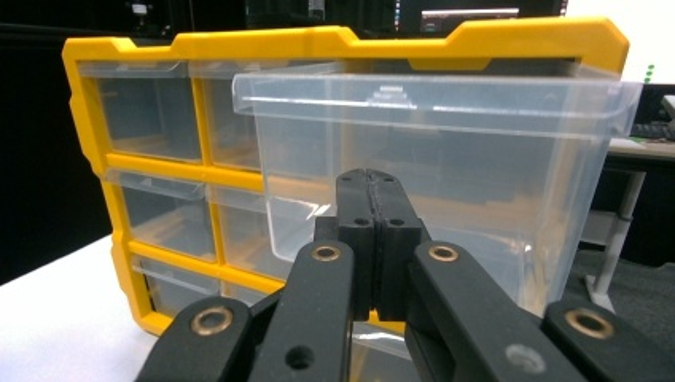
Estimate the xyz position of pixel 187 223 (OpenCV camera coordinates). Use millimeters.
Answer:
(-138, 30, 318)

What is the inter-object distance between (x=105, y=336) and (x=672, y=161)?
1.366 meters

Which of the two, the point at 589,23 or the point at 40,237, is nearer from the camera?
the point at 589,23

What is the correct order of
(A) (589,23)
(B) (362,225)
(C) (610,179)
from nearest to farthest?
(B) (362,225) → (A) (589,23) → (C) (610,179)

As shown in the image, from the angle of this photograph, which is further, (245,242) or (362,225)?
(245,242)

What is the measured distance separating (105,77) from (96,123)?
53mm

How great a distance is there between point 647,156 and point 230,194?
1.215 m

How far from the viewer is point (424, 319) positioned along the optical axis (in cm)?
7.6

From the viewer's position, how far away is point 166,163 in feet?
0.984

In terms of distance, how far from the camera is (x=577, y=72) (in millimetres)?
157

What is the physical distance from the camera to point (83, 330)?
404mm

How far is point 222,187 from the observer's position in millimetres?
281

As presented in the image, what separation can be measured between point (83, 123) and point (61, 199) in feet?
3.242

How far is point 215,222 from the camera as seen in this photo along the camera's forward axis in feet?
0.984

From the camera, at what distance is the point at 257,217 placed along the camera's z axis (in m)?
0.281

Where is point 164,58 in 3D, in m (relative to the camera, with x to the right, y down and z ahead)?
(-0.126, -0.097, 0.251)

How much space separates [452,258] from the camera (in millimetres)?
73

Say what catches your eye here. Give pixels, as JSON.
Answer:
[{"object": "drawer", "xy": [478, 159]}]
